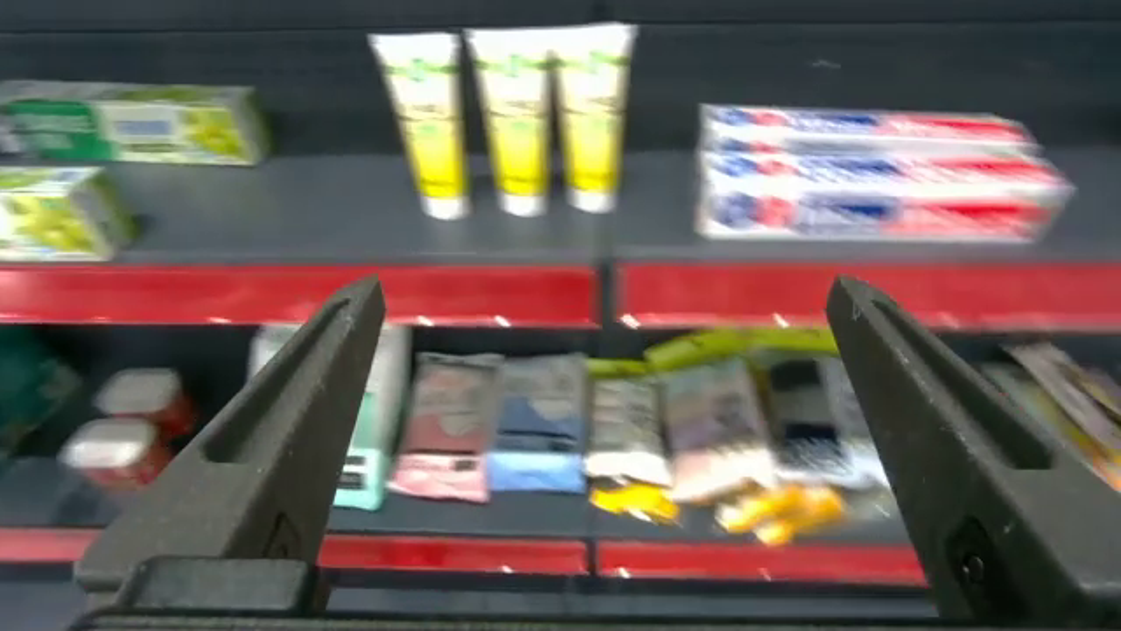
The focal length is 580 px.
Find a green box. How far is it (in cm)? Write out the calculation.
Position in the image: (67, 221)
Edges: (68, 167), (68, 260)
Apparent size = 260 - 167 = 93 px
Actual size: about 6.0 cm
Distance from the camera = focal length * actual size / apparent size = 580 * 6.0 / 93 = 37.4 cm
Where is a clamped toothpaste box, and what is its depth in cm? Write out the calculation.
Position in the image: (776, 195)
Edges: (883, 240), (884, 154)
Apparent size = sqrt((884 - 883)^2 + (240 - 154)^2) = 86 px
Actual size: about 5.5 cm
Distance from the camera = focal length * actual size / apparent size = 580 * 5.5 / 86 = 37.1 cm
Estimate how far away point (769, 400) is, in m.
0.689
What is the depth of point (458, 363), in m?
0.812
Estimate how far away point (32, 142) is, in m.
0.485
